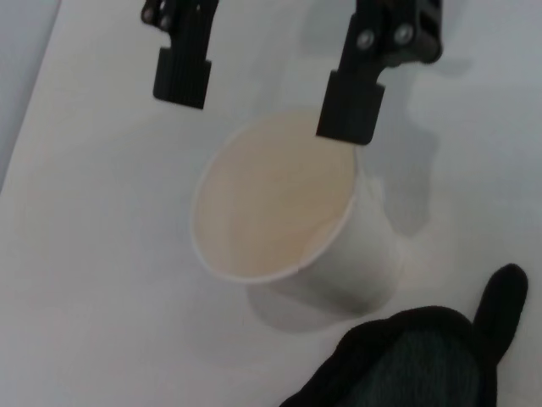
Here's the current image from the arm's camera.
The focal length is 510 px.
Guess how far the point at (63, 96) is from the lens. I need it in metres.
The point at (63, 96) has a depth from the camera of 0.470 m.
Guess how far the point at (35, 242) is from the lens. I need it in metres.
The point at (35, 242) has a depth from the camera of 0.388 m.
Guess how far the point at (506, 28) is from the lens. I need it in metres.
The point at (506, 28) has a depth from the camera of 0.262 m.
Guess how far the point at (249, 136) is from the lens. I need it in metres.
The point at (249, 136) has a depth from the camera of 0.201 m.
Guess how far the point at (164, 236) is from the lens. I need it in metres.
The point at (164, 236) has a depth from the camera of 0.321 m.
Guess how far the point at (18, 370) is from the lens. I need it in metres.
The point at (18, 370) has a depth from the camera of 0.334 m.
